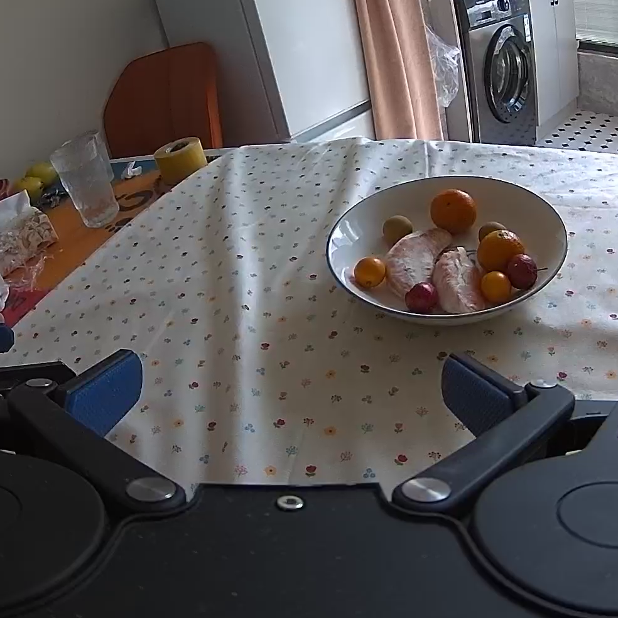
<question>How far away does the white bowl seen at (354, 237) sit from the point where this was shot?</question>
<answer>0.430 metres</answer>
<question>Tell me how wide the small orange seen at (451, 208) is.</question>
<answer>0.044 metres</answer>
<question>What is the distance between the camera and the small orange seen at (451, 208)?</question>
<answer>0.410 metres</answer>
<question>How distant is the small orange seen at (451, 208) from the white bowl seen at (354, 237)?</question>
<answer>0.094 metres</answer>
